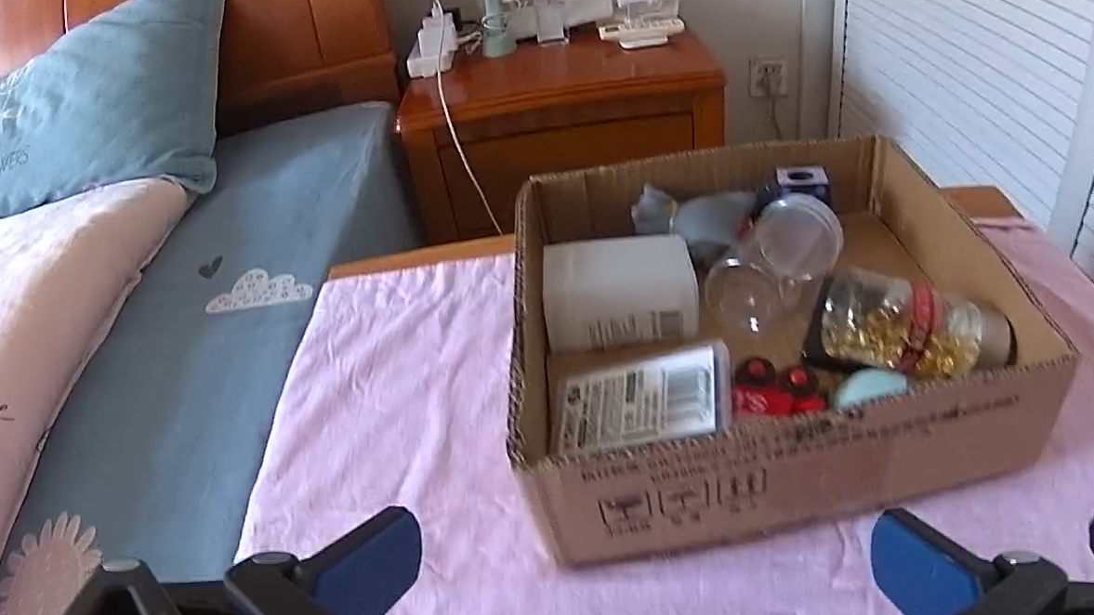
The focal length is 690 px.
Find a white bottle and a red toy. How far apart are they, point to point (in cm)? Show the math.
White bottle: at (616, 293), depth ≈ 37.2 cm
Red toy: at (771, 389), depth ≈ 32.1 cm
Offset in the image plane ≈ 8.9 cm
Depth offset = 37.2 - 32.1 = 5.1 cm
Total distance = √(offset in the image plane² + depth offset²) = √(8.9² + 5.1²) = 10.3 cm
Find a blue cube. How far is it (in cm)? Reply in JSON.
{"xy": [802, 182], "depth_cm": 42.6}
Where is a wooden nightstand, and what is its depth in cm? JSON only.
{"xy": [560, 124], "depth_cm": 95.2}
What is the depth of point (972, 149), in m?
0.907
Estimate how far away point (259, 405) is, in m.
0.529
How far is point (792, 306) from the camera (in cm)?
36.7
